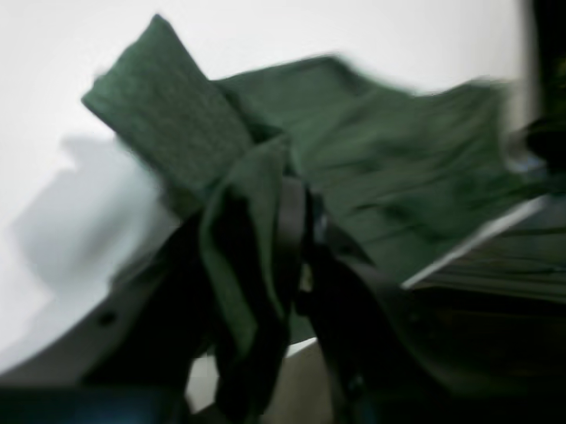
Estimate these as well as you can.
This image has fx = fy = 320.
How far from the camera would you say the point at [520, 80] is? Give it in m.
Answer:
approximately 0.512 m
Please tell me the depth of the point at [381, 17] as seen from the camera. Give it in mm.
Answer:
approximately 303 mm
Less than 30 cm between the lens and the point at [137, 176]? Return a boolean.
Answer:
true
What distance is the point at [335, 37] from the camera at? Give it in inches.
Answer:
approximately 10.5 in
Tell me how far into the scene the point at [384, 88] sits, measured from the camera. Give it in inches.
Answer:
approximately 11.9 in
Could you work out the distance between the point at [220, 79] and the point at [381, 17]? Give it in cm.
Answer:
approximately 19.1 cm
